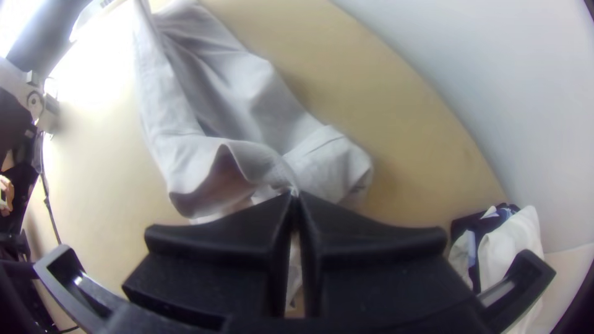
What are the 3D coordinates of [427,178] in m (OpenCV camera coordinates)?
(0.193, 0.055, 0.272)

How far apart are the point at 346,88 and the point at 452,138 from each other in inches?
8.27

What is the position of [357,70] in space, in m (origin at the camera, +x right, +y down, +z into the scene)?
(0.096, -0.114, 0.319)

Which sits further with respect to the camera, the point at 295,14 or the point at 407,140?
the point at 295,14

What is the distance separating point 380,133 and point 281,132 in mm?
143

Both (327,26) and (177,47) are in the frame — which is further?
(327,26)

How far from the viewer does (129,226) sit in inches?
8.34

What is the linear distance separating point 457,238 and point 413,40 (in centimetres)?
40.6

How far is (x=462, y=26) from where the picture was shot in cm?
26.7

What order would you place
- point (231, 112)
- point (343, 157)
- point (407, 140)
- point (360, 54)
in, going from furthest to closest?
1. point (360, 54)
2. point (407, 140)
3. point (231, 112)
4. point (343, 157)

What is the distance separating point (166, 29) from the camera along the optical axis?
11.18 inches

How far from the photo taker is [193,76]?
0.26m

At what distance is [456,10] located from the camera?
0.25 meters

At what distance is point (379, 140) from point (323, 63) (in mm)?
146

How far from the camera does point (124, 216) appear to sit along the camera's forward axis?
0.21 metres

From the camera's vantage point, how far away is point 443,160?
0.932 feet

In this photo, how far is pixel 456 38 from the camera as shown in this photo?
295mm

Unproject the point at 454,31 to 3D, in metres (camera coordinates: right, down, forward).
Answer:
(0.308, -0.217, 0.290)

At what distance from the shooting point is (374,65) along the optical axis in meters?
0.33

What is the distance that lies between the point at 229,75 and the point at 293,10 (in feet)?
0.69

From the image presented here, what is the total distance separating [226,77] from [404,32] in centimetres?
39.4

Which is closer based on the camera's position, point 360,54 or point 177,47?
point 177,47

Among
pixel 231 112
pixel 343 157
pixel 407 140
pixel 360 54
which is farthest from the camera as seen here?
pixel 360 54
